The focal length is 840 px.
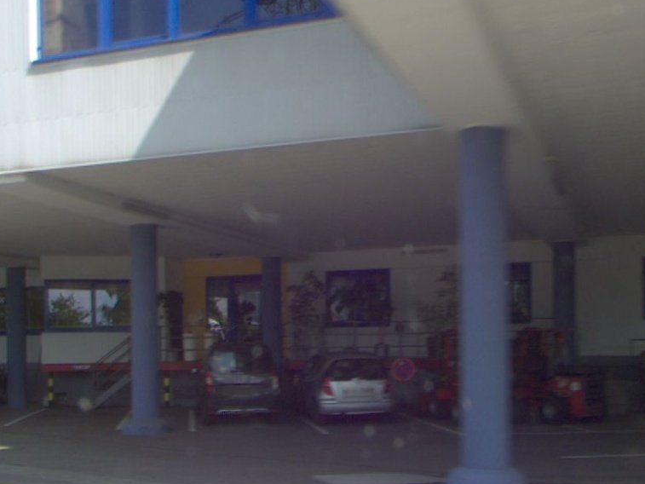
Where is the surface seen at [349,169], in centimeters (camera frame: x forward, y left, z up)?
(1369, -44, 109)

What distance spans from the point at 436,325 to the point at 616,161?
33.8 ft

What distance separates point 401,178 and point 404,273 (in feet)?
32.7

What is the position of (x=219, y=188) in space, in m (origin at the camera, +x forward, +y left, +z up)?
(15.14, 1.82, 0.89)

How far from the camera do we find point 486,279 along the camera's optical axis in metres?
9.82

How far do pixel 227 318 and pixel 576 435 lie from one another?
1568 centimetres

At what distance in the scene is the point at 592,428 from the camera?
17.1 m

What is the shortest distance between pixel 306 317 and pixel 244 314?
600cm

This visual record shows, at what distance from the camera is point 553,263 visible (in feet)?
74.2

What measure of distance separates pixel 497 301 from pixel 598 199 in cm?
746

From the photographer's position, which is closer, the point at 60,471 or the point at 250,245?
the point at 60,471

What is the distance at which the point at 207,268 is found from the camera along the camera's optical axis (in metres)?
26.3

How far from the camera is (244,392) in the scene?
59.4 feet

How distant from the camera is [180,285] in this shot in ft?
86.5

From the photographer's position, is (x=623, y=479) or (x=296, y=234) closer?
(x=623, y=479)

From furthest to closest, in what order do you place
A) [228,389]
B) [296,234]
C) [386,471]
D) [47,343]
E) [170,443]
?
[47,343] > [296,234] > [228,389] > [170,443] > [386,471]

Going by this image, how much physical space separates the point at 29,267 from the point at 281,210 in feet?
37.2

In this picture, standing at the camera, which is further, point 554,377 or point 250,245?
point 250,245

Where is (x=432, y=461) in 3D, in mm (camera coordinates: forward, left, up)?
(12875, -1739, -3324)

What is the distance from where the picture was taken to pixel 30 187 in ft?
45.8

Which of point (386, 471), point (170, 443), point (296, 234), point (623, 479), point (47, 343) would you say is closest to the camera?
point (623, 479)

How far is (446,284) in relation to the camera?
70.8 feet

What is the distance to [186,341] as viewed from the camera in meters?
23.8
